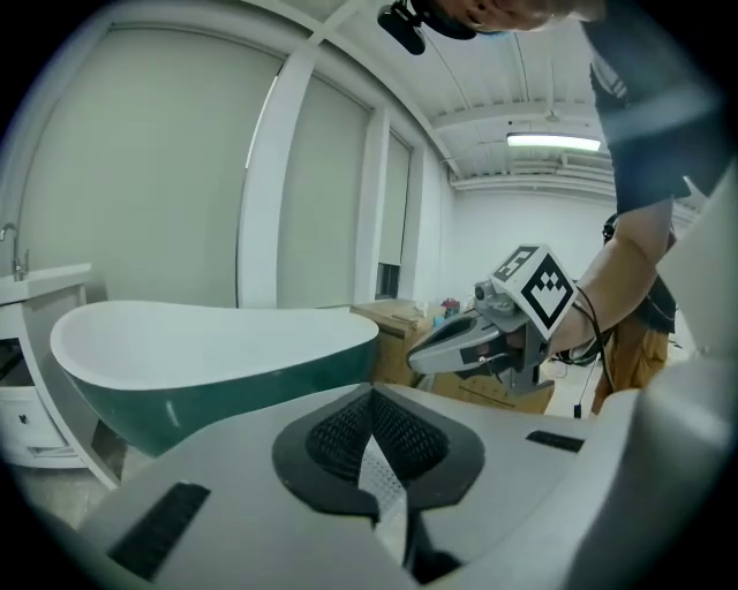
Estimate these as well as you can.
the spot at (x=388, y=233) z distance from camera ... 1.96 meters
the spot at (x=516, y=191) z distance from camera ... 2.26 meters
the spot at (x=465, y=361) z distance from camera ... 0.15 meters
